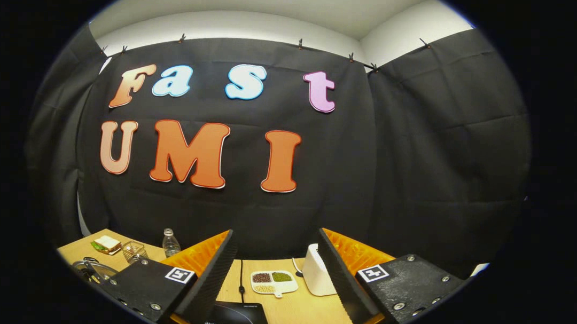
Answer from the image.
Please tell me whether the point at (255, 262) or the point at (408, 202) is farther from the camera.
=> the point at (408, 202)
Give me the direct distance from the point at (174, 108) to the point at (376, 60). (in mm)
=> approx. 2212 mm
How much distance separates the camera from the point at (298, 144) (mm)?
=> approx. 766 mm
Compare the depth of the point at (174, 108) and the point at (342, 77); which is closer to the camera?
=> the point at (174, 108)
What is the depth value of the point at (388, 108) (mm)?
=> approx. 860 mm
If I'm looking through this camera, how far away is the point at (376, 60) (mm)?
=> approx. 1559 mm
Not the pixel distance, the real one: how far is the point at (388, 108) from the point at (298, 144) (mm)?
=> approx. 632 mm
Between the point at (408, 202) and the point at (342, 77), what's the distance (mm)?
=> approx. 885 mm
